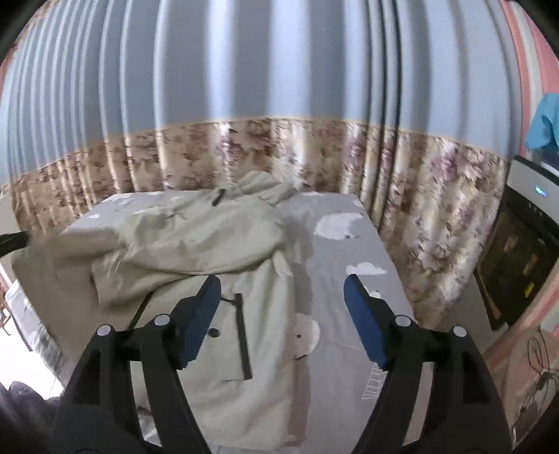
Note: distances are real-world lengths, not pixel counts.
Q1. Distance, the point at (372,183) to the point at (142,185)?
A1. The point at (372,183) and the point at (142,185) sit about 940 millimeters from each other.

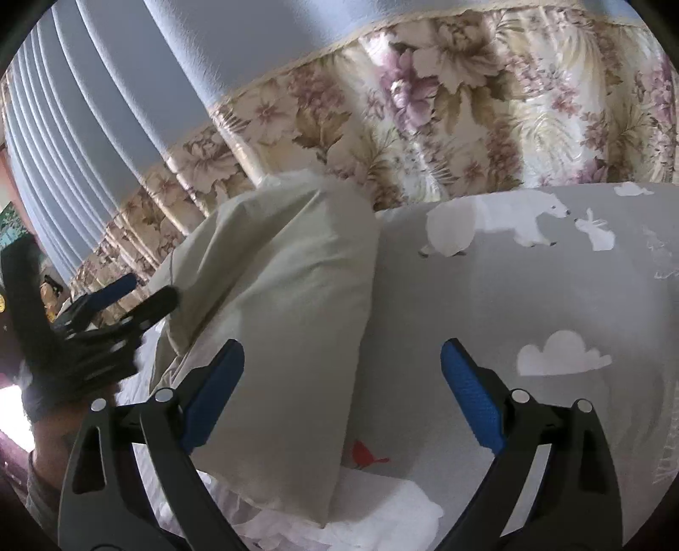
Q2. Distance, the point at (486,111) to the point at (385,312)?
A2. The point at (486,111) and the point at (385,312) sit about 344 millimeters from each other.

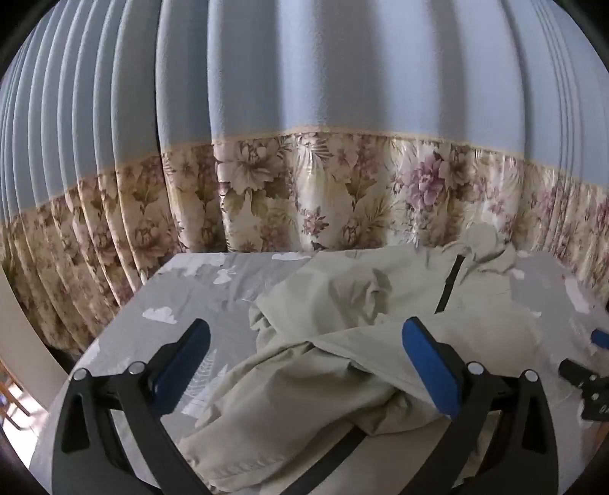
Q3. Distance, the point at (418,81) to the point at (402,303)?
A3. The point at (418,81) and the point at (402,303) sit about 449 millimeters from each other.

